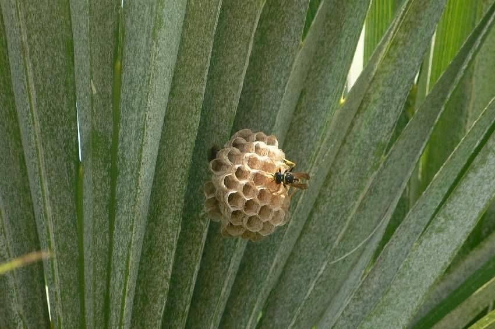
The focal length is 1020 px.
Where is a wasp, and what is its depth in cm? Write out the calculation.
Pixel: (290, 177)
Opposite edges: (278, 170), (307, 184)
Size in the image = sqrt((307 - 278)**2 + (184 - 170)**2) = 32 px
Real size ~ 1.4 cm
Depth = focal length * real size / size in the image = 1020 * 1.4 / 32 = 44.6 cm
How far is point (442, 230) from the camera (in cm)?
43.0
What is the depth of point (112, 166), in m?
0.430
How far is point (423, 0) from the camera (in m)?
0.490
